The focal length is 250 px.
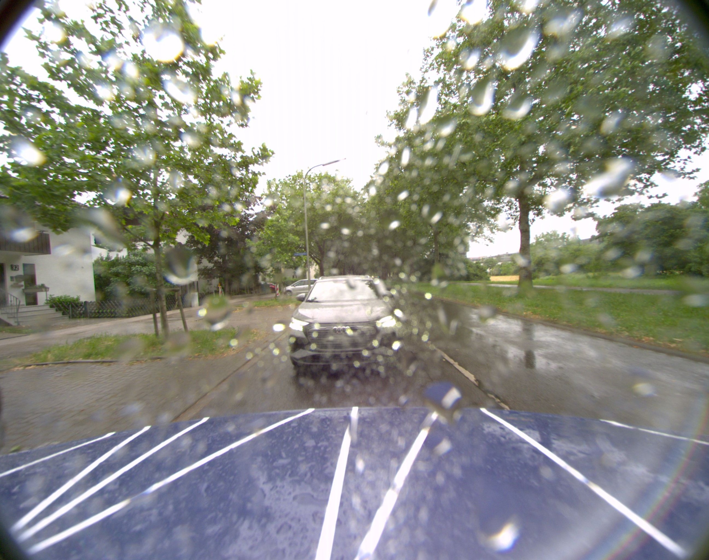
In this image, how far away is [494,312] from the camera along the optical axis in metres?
10.0

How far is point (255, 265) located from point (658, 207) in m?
38.1

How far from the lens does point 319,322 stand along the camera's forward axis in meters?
3.94

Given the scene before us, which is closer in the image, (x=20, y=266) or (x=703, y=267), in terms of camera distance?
(x=20, y=266)

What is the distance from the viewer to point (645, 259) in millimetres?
20639

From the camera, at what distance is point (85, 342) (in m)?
7.66

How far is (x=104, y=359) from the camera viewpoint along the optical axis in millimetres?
5183

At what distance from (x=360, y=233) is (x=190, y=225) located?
984 inches

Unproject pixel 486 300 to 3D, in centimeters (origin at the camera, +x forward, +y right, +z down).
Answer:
(1253, 657, 89)

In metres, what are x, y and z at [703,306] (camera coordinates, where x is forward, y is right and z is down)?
(7.33, 10.25, 0.70)

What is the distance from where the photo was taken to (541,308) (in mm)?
9205

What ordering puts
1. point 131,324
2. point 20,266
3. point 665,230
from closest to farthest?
point 131,324
point 20,266
point 665,230

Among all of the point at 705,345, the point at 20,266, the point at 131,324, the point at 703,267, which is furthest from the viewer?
the point at 703,267

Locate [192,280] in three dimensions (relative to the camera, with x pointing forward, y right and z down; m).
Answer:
(25.21, -16.55, -0.23)

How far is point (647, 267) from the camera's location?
2260 cm

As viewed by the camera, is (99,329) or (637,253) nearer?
(99,329)

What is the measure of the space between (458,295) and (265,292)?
23.1 metres

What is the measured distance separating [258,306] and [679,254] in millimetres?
35172

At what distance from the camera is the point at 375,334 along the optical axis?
3815 mm

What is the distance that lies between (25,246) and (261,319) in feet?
37.2

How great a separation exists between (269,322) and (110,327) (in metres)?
6.67

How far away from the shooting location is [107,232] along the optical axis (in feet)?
21.4
